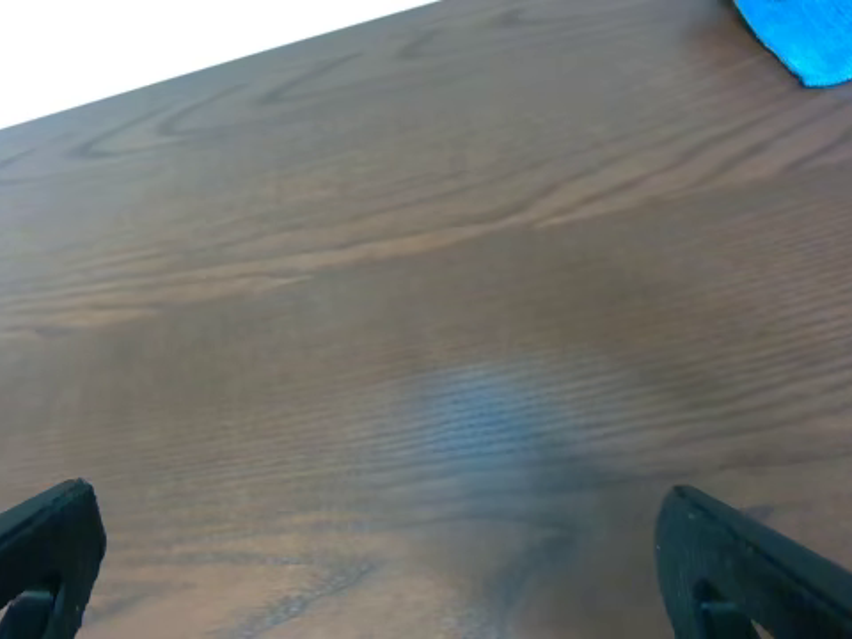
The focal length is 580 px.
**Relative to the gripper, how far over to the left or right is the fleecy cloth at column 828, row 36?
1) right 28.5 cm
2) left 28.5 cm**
1

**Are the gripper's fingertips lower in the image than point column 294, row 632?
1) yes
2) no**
2

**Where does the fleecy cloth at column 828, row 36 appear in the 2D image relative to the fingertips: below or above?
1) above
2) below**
1

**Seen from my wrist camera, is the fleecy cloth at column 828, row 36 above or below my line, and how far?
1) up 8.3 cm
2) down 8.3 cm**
1

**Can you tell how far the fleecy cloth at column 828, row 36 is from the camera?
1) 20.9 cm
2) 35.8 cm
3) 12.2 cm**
2

